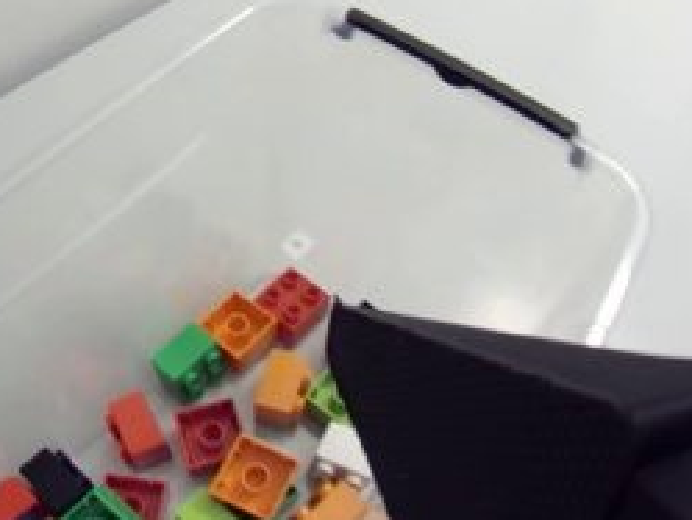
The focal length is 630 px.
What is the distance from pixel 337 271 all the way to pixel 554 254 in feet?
0.509

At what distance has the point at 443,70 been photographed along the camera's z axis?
0.236 m

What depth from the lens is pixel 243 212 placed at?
321 mm

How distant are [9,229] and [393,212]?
18.4 centimetres

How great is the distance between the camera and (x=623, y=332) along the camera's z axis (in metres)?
0.391

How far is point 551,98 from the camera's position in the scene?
0.503m

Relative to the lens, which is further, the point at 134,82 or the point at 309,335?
the point at 309,335

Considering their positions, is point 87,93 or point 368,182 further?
point 87,93

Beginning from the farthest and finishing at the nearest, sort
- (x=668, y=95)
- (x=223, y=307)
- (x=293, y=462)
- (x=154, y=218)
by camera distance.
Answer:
1. (x=668, y=95)
2. (x=223, y=307)
3. (x=293, y=462)
4. (x=154, y=218)

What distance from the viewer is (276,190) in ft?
1.111

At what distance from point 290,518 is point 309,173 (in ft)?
0.569

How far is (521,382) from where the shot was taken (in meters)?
0.067

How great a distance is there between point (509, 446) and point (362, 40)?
21.1 centimetres

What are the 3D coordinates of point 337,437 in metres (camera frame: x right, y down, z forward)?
(0.000, 0.086, 0.302)

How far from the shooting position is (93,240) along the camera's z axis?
0.765 feet

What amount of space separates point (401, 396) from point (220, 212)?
0.226 meters

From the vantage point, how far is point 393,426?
0.094 m

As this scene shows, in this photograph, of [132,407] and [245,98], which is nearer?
[245,98]

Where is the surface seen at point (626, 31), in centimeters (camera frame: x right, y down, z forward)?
(30.2, -20.8, 57.3)

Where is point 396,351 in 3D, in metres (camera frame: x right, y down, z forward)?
(0.008, 0.013, 0.093)

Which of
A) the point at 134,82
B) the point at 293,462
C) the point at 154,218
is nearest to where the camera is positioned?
the point at 134,82

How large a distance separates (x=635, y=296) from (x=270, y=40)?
0.995 feet

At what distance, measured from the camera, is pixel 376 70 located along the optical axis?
0.255 metres
